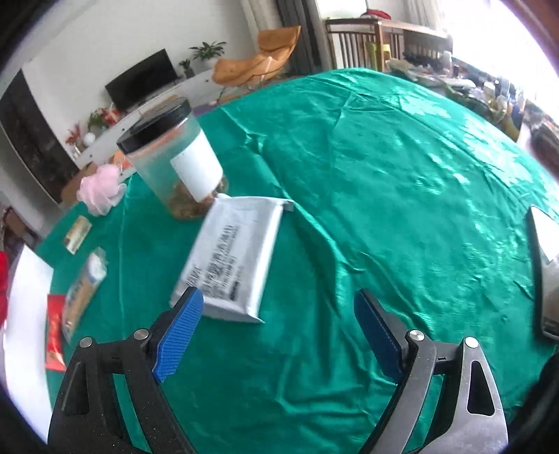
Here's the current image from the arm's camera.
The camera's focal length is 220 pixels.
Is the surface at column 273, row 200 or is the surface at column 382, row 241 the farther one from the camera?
the surface at column 273, row 200
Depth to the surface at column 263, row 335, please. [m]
0.145 m
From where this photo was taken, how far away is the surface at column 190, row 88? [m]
1.980 m
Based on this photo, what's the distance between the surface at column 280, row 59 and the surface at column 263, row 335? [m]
2.025 m
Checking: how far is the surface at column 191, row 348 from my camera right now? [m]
0.148 m
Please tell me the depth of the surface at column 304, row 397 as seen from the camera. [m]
0.111 m
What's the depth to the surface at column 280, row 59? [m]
1.427 m
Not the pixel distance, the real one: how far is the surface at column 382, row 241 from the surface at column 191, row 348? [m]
0.181 m
